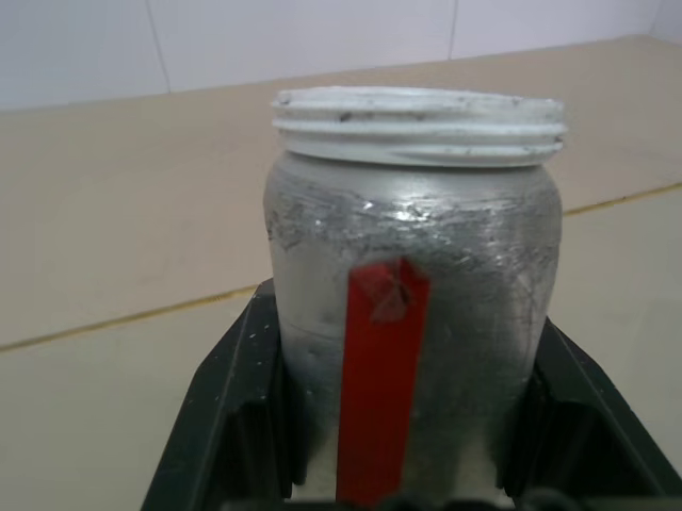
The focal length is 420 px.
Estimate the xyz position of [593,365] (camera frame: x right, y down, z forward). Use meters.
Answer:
(0.039, 0.017, 0.066)

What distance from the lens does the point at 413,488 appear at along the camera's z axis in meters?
0.063

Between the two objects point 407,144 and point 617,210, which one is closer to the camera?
point 407,144

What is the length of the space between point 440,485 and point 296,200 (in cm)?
4.8

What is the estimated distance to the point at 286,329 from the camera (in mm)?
64

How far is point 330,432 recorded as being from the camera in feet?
0.206

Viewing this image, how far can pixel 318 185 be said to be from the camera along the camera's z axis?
2.27 inches

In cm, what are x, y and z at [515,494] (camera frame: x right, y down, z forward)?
(2.8, 3.8, 6.7)

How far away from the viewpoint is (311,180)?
2.30 inches

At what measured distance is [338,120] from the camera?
56 millimetres

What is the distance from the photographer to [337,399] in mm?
61

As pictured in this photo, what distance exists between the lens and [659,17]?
0.721m

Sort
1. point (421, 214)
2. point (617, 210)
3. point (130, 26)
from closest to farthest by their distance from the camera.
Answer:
point (421, 214), point (617, 210), point (130, 26)

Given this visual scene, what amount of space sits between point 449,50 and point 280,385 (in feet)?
2.226

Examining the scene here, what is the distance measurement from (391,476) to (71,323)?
0.213 m

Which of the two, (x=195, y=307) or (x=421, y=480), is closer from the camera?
(x=421, y=480)

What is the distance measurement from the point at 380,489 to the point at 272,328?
0.030 m

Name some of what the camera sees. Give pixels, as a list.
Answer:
- jar (410, 287)
